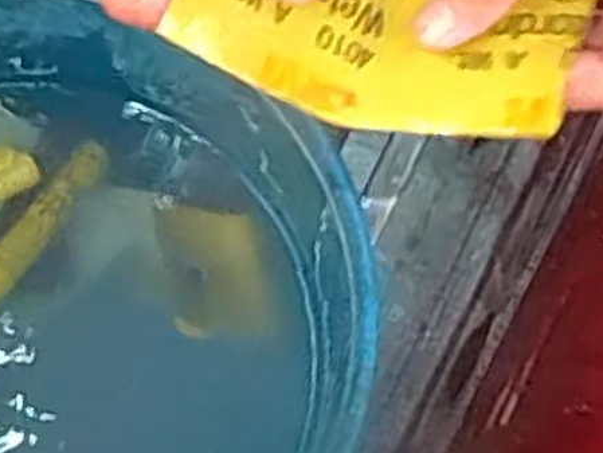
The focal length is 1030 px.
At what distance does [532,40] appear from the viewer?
33.9cm

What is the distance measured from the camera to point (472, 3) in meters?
0.327

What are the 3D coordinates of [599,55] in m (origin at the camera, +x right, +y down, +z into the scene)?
(0.090, -0.052, 0.321)

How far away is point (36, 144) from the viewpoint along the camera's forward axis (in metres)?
0.528

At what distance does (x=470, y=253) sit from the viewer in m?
0.807

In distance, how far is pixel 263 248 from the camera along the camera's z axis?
0.509m

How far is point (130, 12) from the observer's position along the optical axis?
336mm

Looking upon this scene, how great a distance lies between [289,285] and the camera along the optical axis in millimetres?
506

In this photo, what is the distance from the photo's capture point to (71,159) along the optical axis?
52.5cm

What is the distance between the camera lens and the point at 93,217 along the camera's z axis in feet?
1.707
